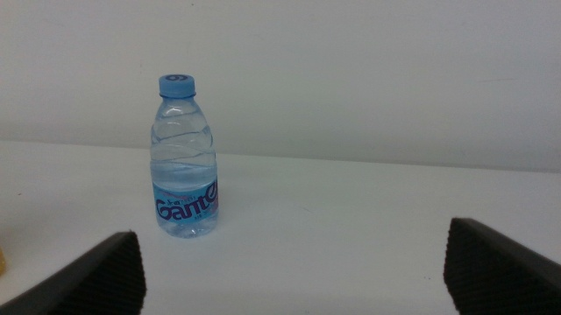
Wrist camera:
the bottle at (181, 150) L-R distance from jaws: left by 102 mm
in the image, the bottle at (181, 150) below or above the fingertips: above
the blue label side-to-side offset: left by 104 mm
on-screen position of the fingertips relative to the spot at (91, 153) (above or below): below
